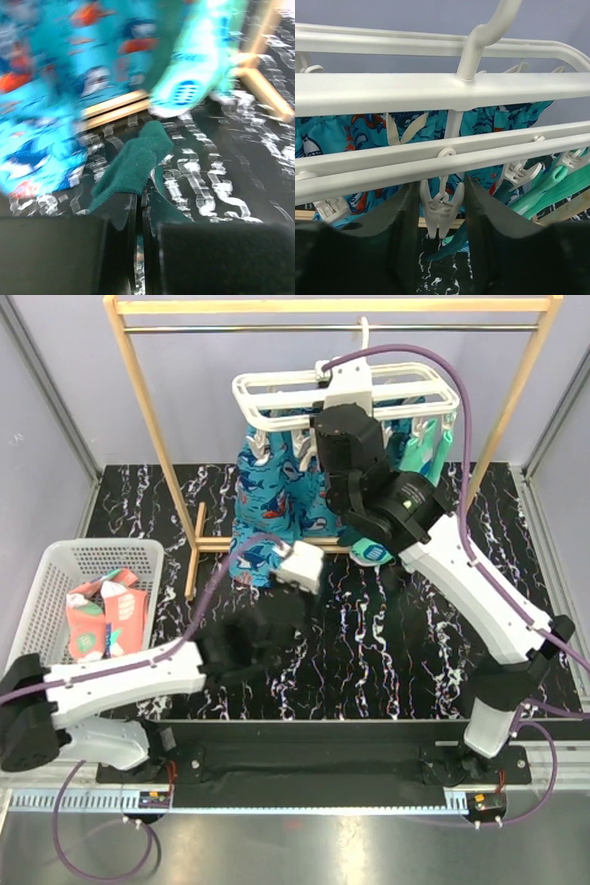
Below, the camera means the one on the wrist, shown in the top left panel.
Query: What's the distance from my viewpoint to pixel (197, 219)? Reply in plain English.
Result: The image puts pixel (197, 219) at a depth of 36.6 cm.
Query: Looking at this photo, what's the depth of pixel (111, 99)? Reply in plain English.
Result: The distance between the camera and pixel (111, 99) comes out to 42.4 cm.
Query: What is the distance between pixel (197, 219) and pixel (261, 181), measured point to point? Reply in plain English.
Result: The Euclidean distance from pixel (197, 219) to pixel (261, 181) measures 12.5 cm.
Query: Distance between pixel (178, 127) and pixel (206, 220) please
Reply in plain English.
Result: The vector from pixel (178, 127) to pixel (206, 220) has a length of 17.6 cm.
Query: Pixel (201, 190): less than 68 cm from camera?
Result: Yep
